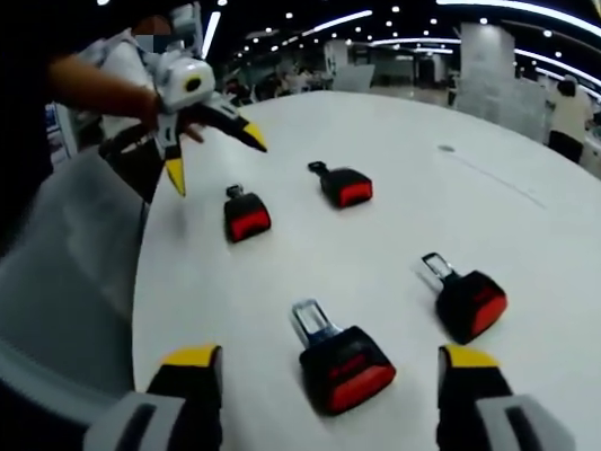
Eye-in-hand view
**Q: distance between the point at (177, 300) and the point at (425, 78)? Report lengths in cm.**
Approximately 624.4 cm

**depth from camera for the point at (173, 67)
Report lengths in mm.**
Approximately 223 mm

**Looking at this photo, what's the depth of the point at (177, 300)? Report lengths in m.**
Approximately 0.212 m

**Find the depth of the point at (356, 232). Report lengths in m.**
Approximately 0.251 m

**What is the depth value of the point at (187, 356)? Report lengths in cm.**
Approximately 7.8 cm

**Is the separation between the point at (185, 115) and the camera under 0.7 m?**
Yes

